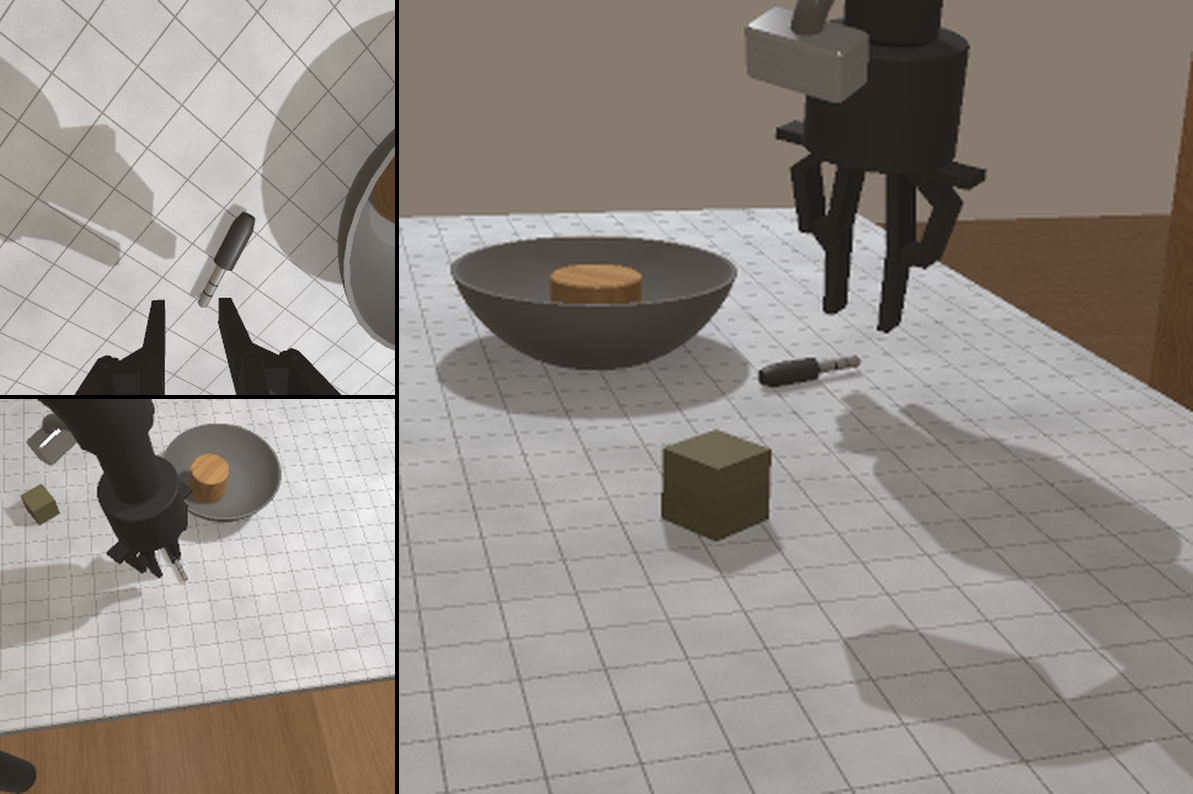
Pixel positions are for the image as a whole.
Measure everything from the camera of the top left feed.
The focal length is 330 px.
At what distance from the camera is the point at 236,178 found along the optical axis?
18.3cm

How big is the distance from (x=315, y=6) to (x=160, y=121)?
92mm

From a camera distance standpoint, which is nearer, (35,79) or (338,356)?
(35,79)

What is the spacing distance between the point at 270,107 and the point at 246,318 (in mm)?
134

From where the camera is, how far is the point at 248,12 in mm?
155

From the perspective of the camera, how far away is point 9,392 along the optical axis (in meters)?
0.202

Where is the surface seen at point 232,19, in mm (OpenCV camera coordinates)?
(16, -84, 154)

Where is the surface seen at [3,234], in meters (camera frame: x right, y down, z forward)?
(-0.102, 0.019, 0.167)

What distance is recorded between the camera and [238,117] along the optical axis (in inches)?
6.74

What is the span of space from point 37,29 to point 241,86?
97 mm

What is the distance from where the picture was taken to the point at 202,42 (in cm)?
15.5

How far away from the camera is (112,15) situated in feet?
0.472

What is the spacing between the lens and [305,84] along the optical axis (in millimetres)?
172

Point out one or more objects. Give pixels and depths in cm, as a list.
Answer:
- plug [228,254]: 18.5 cm

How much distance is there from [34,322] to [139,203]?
0.315 feet

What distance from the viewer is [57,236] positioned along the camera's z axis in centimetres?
17.4
